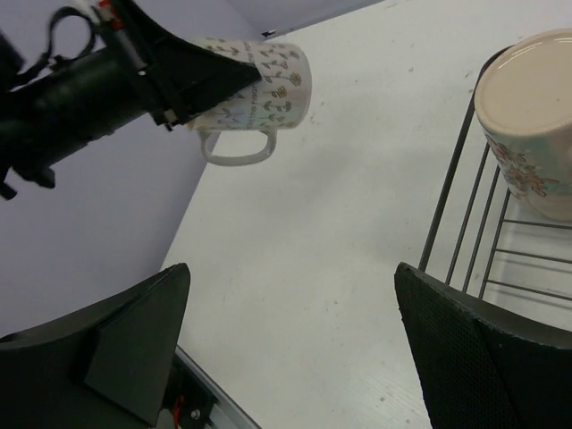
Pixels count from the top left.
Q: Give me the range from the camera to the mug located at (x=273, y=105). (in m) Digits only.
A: 0.332
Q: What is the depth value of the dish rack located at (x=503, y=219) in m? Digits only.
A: 0.348
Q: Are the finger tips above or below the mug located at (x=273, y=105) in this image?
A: below
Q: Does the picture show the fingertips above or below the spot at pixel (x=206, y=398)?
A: above
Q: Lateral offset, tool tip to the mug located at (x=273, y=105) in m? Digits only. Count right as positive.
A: -0.018
